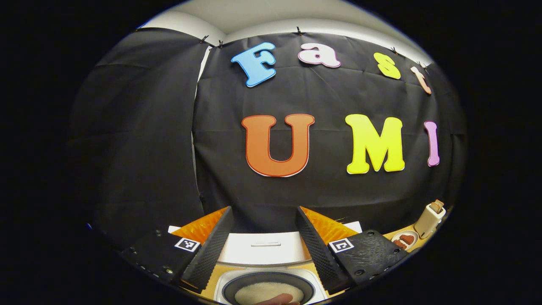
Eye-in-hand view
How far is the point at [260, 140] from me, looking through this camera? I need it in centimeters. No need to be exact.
55 centimeters.
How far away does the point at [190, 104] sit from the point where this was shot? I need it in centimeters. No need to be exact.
54 centimeters.
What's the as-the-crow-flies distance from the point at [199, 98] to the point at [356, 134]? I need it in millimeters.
764 millimeters.
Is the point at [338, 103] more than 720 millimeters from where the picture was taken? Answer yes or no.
No.
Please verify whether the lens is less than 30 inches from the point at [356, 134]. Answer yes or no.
Yes.
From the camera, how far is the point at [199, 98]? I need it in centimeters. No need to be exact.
57 centimeters.
